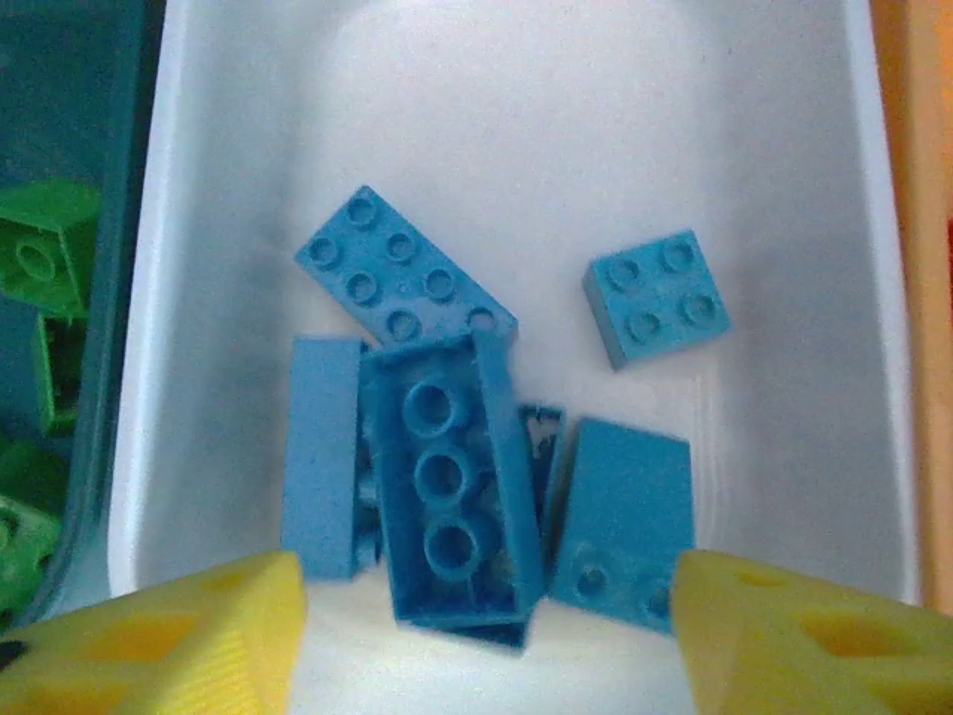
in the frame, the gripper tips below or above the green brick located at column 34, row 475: below
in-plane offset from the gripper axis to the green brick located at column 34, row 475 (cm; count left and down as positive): 12.3, 2.5
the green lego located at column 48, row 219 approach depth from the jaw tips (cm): 10.2
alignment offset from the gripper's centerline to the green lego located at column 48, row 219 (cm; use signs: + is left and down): 12.8, -3.5
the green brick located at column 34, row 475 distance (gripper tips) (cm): 13.9
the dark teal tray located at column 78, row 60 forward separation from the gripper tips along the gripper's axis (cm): 17.3
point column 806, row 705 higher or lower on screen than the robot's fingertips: lower
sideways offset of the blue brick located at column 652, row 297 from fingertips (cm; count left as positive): -4.7
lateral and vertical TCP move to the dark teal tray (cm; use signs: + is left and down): 15.1, -7.8
